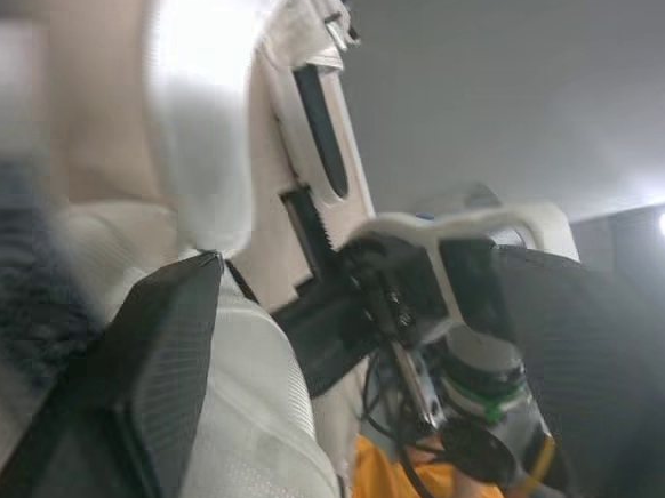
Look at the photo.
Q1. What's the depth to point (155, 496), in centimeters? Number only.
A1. 6.1

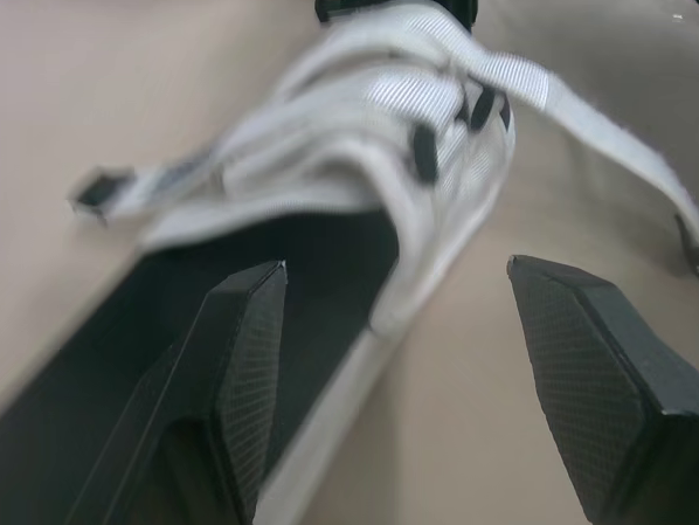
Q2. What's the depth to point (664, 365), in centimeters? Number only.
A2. 6.0

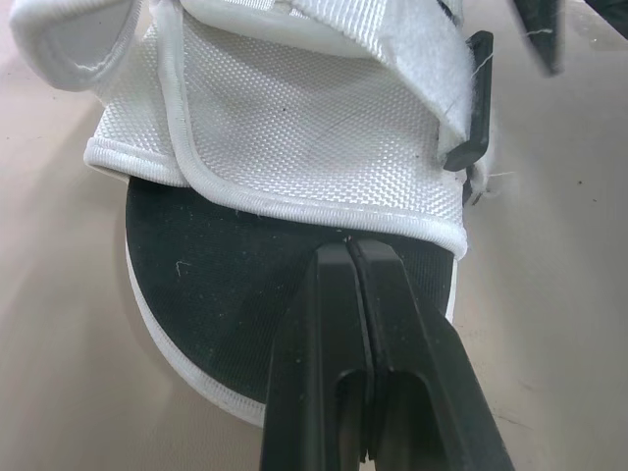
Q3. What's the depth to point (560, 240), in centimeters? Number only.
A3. 12.0

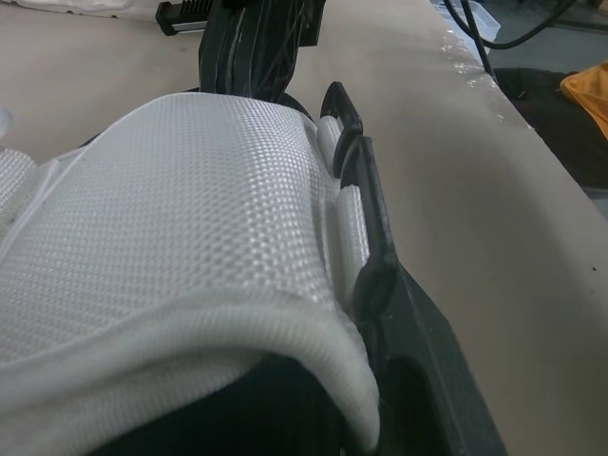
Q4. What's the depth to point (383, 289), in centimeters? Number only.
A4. 6.1

